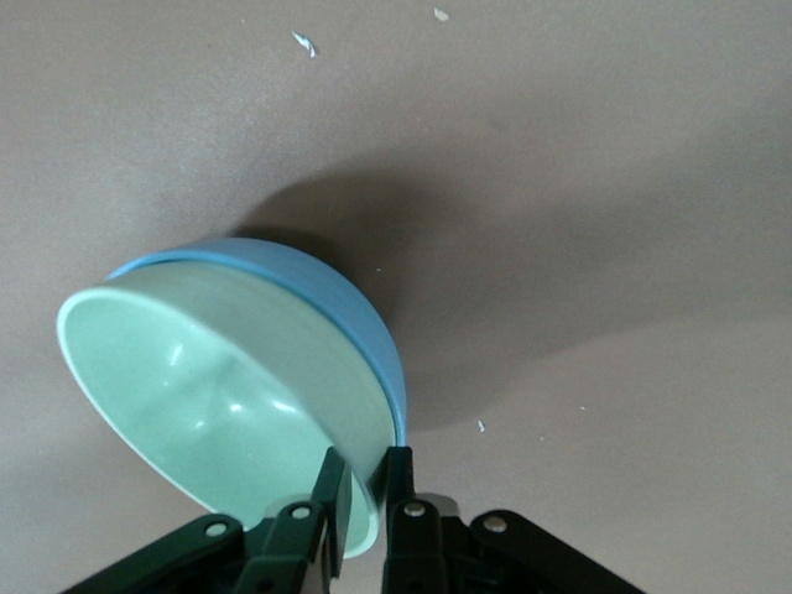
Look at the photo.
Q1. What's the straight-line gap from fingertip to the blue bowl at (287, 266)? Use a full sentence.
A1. Measured at the fingertips, my distance to the blue bowl at (287, 266) is 0.075 m.

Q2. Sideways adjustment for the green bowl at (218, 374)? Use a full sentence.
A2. To be in line with the green bowl at (218, 374), the fingertips should slide 0.068 m left.

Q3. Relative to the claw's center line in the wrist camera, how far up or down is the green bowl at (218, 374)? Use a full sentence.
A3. In gripper coordinates, the vertical delta from the gripper's pointing axis to the green bowl at (218, 374) is 0.021 m up.

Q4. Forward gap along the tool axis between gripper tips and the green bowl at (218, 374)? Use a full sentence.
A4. Along the gripper's pointing direction, the green bowl at (218, 374) lies ahead of the fingertips by 0.050 m.

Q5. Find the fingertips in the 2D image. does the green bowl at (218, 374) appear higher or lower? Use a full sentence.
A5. In the 2D image, the green bowl at (218, 374) appears higher than the fingertips.

